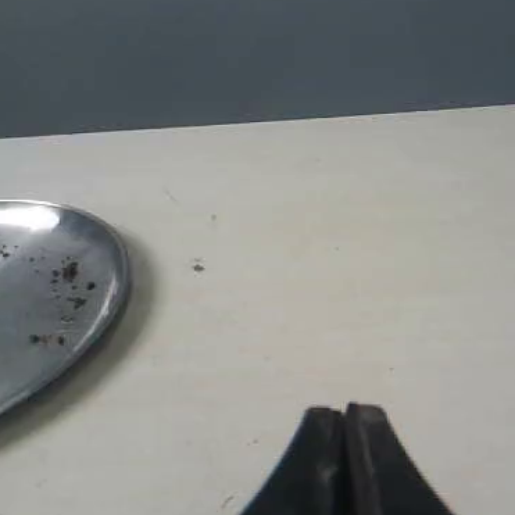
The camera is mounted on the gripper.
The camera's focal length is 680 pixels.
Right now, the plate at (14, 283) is 15.8 inches from the gripper tips.
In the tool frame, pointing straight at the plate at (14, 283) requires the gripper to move down.
